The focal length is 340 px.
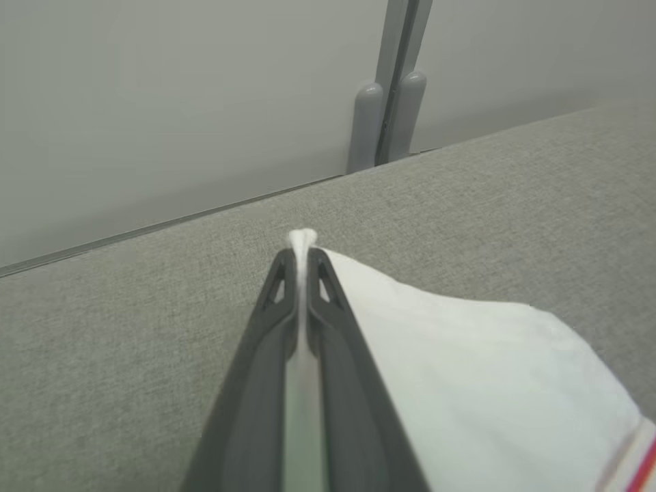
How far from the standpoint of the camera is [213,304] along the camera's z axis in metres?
0.162

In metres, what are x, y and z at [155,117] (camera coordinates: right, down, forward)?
(-0.201, -0.150, 0.373)

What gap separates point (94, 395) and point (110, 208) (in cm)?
38.7

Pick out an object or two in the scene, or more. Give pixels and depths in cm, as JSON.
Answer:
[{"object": "plain pale grey wall", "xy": [78, 102], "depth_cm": 31.3}]

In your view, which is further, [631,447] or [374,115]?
[374,115]

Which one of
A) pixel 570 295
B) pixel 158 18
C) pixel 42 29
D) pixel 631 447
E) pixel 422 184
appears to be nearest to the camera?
pixel 631 447

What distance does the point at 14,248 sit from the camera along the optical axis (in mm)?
392

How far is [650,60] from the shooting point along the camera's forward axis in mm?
547

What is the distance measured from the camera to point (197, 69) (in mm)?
352

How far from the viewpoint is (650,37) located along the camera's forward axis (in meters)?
0.507

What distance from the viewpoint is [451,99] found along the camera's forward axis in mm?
495

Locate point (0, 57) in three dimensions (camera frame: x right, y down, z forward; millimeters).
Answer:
(-285, -164, 258)

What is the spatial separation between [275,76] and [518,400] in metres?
0.388

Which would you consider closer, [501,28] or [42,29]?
[42,29]

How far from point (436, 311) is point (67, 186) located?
0.441 m

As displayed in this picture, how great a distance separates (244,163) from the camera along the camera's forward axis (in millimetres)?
475

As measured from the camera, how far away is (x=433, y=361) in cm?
14.0

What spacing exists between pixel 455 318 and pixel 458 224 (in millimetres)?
61
